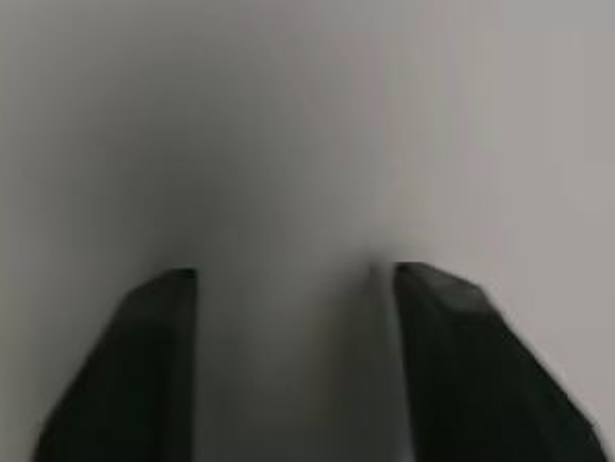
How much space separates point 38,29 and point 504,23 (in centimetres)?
7.9

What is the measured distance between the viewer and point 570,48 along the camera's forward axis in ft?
0.47

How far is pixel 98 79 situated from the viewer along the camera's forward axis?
0.14 m

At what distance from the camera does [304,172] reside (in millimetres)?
138

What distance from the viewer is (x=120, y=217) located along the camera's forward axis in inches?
5.37

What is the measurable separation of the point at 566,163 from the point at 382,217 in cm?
3.2

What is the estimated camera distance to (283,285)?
0.449 ft

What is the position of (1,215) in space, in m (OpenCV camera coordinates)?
(-0.052, -0.003, 0.134)

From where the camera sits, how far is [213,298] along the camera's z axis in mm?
136

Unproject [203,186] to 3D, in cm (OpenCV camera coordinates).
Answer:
(-1.8, -0.7, 13.7)

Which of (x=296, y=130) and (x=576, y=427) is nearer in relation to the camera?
(x=576, y=427)

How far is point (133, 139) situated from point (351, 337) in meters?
0.05

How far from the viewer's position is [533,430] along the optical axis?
8.6cm

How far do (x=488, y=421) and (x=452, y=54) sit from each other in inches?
2.89

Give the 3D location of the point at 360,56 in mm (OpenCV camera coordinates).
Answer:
(9, -29, 141)

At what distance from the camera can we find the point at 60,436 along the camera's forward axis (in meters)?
0.08

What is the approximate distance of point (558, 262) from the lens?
0.14 metres

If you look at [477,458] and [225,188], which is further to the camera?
[225,188]

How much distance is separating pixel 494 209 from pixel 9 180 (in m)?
0.08

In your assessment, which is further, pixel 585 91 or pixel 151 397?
pixel 585 91

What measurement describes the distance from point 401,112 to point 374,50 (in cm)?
1.2
